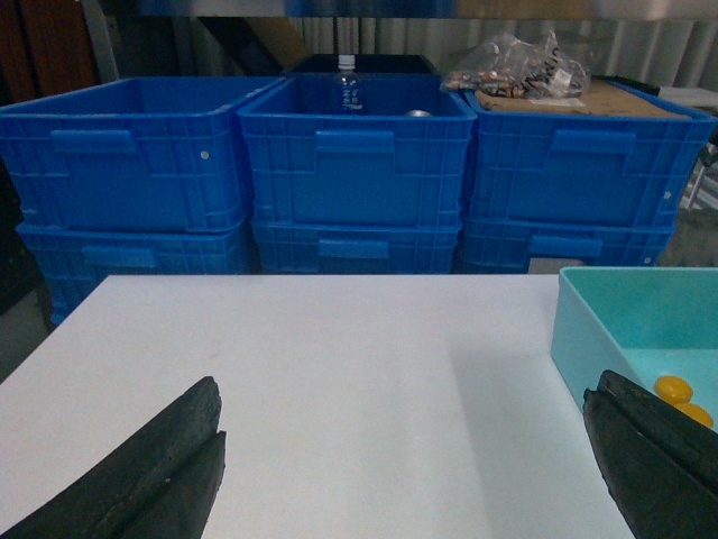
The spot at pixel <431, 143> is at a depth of 60 cm.
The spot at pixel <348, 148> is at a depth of 59 cm.
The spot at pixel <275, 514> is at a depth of 34 cm.
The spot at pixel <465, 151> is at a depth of 61 cm.
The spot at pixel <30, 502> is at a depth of 35 cm.
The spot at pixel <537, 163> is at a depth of 64 cm.
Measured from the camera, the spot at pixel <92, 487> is 7 cm away.
